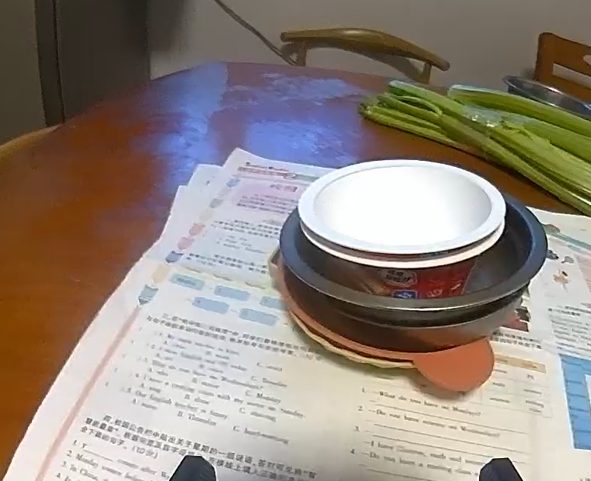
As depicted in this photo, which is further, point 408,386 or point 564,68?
point 564,68

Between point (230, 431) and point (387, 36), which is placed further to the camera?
point (387, 36)

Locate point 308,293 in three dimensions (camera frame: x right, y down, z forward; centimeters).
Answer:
(0.6, 2.6, 22.9)

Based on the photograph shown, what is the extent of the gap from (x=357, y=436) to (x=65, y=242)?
0.255 m

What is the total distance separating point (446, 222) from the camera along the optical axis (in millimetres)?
257

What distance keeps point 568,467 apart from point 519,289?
101 mm

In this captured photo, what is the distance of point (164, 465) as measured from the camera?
0.625 ft

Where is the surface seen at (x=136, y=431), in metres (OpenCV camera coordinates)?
(-0.079, 0.088, 0.204)

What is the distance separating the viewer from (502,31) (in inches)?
51.54

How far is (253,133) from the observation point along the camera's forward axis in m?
0.507

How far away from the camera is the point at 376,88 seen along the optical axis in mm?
717

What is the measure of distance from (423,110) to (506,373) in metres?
0.380

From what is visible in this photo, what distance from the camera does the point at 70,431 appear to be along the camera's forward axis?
0.650ft

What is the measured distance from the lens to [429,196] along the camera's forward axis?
0.269 meters

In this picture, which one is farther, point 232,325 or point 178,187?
point 178,187

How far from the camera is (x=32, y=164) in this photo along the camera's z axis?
17.39 inches

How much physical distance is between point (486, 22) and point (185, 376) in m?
1.466

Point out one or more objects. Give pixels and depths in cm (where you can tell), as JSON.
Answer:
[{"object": "round wooden table", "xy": [56, 247], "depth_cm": 32.3}, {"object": "white-lined red paper bowl", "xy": [403, 216], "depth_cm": 26.8}, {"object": "steel bowl", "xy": [551, 96]}, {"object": "dark metal bowl", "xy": [413, 331], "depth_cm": 21.2}]
